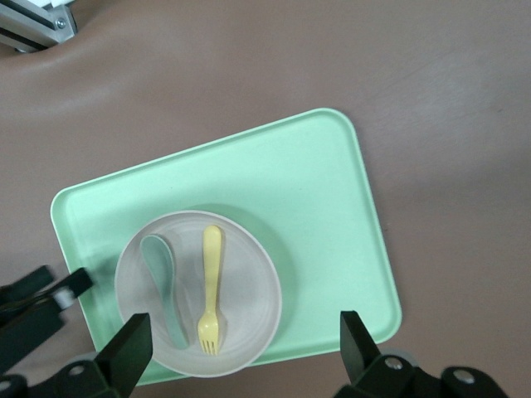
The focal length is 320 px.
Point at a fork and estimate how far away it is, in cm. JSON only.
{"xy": [209, 325], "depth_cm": 37.9}
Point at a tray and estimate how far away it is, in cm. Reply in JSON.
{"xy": [286, 178], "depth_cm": 35.7}
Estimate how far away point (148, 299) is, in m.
0.393
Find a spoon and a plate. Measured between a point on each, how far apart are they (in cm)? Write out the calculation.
Spoon: at (155, 250), depth ≈ 36.9 cm
Plate: at (250, 285), depth ≈ 37.5 cm
Gap across the image ≈ 11.6 cm
Depth gap = 37.5 - 36.9 = 0.6 cm
Total distance = √(gap across the image² + depth gap²) = √(11.6² + 0.6²) = 11.6 cm
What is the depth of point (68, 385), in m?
0.096
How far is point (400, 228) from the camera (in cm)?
34.7
